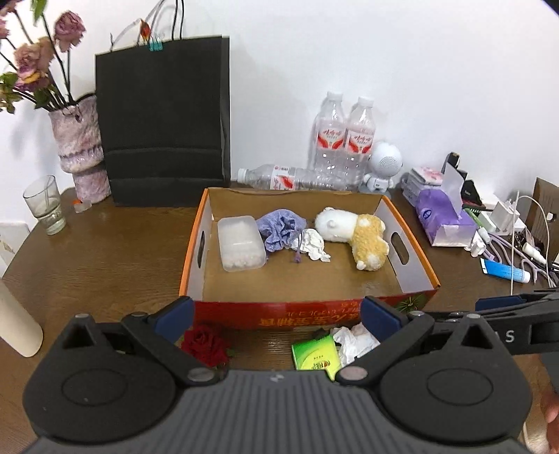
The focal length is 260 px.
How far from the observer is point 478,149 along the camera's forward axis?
550 mm

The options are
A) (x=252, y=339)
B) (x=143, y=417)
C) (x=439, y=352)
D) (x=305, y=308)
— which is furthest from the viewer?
(x=252, y=339)

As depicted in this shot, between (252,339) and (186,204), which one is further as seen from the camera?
(186,204)

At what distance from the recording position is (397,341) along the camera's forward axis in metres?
0.07

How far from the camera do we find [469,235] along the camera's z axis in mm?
426

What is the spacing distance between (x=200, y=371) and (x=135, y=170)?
0.49 metres

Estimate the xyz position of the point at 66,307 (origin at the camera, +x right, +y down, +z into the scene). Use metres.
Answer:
(-0.326, 0.112, 0.292)

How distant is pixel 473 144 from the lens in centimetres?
54.3

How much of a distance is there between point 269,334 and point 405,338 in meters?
0.26

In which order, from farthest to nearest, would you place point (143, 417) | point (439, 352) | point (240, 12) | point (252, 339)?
1. point (240, 12)
2. point (252, 339)
3. point (439, 352)
4. point (143, 417)

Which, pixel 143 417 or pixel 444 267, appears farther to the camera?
pixel 444 267

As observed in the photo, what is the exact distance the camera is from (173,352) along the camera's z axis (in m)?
0.07

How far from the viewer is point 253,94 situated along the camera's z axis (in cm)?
47.3

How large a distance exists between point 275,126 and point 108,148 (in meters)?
0.35

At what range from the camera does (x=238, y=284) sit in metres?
0.36

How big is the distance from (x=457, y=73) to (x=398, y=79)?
0.570 ft

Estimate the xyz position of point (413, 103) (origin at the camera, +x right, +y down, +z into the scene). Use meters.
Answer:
(0.307, -0.298, 0.484)

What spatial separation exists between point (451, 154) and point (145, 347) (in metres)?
0.74

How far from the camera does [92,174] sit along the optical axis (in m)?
0.45

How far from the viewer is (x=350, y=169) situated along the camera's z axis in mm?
543

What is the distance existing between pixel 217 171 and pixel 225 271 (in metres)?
0.19

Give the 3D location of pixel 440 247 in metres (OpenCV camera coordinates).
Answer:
(0.334, 0.027, 0.466)

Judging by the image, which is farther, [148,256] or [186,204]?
[186,204]
